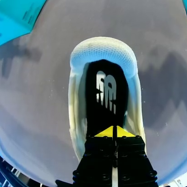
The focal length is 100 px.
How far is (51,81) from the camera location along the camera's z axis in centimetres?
17.5

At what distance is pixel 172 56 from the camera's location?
5.63 inches

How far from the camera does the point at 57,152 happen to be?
209mm

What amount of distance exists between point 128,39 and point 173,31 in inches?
5.07

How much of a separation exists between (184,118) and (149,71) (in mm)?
172

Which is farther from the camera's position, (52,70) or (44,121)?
(44,121)

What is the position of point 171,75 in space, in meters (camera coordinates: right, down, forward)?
(0.161, -0.039, 0.151)

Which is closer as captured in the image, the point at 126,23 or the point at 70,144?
the point at 126,23

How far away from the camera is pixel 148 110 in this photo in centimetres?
16.9

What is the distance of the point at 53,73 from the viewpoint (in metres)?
0.172

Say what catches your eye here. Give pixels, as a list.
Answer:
- dark insole (105, 93)

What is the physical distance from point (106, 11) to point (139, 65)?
5.14 inches

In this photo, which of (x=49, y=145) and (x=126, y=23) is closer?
(x=126, y=23)

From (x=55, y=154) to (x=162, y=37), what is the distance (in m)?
0.384

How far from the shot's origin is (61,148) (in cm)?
20.4

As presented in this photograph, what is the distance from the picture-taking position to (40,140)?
0.207 m

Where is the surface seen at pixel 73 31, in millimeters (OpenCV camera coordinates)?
(-43, -114, 154)

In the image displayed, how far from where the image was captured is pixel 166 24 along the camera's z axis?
0.129m
